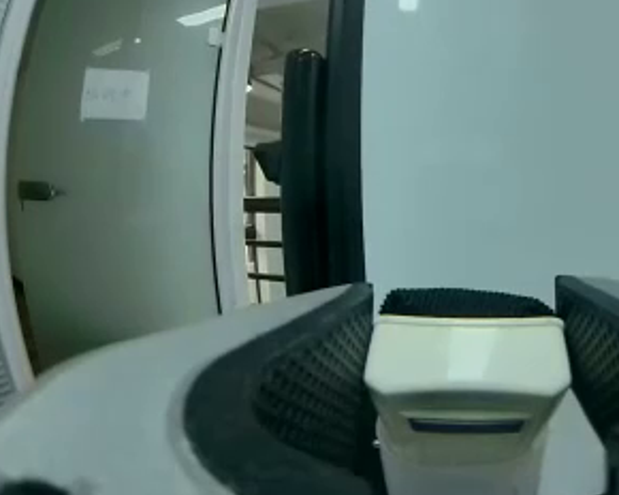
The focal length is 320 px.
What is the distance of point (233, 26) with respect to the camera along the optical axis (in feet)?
4.588

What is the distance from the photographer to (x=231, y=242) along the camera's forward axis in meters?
1.633

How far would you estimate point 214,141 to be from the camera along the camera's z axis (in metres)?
1.529

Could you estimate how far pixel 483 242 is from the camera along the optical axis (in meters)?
0.151

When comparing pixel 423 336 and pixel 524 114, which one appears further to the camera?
pixel 524 114

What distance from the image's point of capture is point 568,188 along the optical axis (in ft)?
0.423

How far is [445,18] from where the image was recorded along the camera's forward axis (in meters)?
0.130

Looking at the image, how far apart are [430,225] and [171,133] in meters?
1.470

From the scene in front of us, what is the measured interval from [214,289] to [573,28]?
1.775 metres

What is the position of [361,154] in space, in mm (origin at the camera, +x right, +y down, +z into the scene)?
(25, -46, 162)

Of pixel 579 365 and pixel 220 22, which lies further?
pixel 220 22

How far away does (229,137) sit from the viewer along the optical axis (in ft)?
4.966

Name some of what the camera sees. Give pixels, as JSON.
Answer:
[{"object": "eraser", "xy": [462, 442]}]

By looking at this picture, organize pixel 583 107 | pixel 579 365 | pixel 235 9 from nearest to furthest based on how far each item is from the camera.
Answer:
1. pixel 579 365
2. pixel 583 107
3. pixel 235 9

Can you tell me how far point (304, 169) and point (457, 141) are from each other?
0.079 metres

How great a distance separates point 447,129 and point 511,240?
6.8 cm

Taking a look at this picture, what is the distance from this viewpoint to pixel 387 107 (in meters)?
0.152

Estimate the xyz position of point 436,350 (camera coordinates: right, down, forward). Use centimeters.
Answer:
(2.7, 2.5, 7.3)
